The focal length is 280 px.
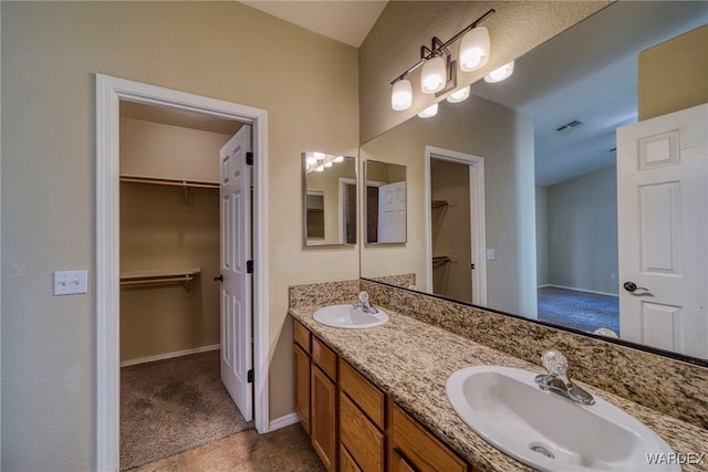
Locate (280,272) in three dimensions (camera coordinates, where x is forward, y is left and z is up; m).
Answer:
(1.90, 0.51, -0.25)

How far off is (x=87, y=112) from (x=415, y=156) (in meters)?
1.77

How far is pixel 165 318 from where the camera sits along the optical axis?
9.81 feet

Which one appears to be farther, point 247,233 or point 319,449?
point 247,233

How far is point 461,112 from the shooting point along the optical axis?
1.46 meters

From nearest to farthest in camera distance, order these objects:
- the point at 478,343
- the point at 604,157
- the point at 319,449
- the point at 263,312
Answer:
1. the point at 604,157
2. the point at 478,343
3. the point at 319,449
4. the point at 263,312

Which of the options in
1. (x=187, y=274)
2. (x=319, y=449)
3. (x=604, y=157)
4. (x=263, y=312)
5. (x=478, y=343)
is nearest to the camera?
(x=604, y=157)

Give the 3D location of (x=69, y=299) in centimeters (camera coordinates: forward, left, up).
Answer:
(134, 139, -31)

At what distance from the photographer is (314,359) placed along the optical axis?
1.58 meters

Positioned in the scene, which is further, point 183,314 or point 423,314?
point 183,314

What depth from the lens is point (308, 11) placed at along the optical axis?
1865 millimetres

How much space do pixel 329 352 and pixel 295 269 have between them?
71 centimetres

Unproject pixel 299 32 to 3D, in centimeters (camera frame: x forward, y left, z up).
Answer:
(196, 39, 145)

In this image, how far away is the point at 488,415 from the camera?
91cm

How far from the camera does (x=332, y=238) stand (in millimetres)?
2078

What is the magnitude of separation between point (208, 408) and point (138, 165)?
241 centimetres

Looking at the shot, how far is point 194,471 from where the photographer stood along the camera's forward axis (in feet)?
5.10

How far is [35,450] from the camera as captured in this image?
4.23ft

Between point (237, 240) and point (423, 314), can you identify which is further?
point (237, 240)

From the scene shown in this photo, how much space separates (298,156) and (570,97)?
1.52m

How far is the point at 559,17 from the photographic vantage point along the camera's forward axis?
1029mm

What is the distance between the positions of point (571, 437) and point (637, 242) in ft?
1.97

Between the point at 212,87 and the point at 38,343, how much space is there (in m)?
1.59
